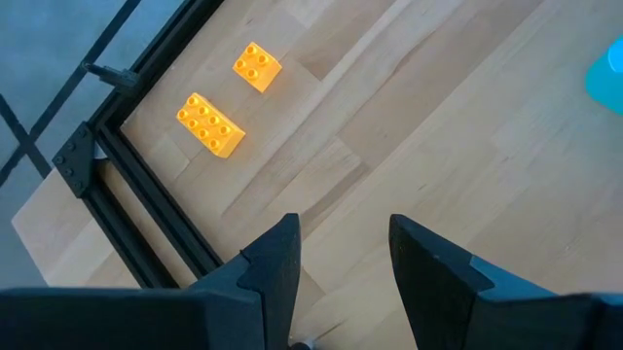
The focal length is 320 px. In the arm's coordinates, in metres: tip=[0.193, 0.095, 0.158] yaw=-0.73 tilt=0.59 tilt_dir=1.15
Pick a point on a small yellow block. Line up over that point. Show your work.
Small yellow block: pixel (201, 118)
Spot straight below the gripper: (366, 239)
Error right in the picture: about -0.152 m
Error up in the picture: about 0.116 m
Picture right, in the arm's axes = (cos(yaw), sin(yaw)) = (cos(-0.73), sin(-0.73)) = (0.745, -0.667)
Picture up, in the arm's axes = (-sin(yaw), cos(yaw)) = (0.667, 0.745)
Move = error right * picture right + error up * picture up = -0.152 * (0.745, -0.667) + 0.116 * (0.667, 0.745) = (-0.036, 0.188) m
Goal = tip + move = (0.193, 0.095) + (-0.036, 0.188) = (0.157, 0.283) m
Length of the move = sqrt((-0.036)^2 + 0.188^2) = 0.191 m
Lined up before moving (within 0.02 m)? 0.191 >= 0.02, so no
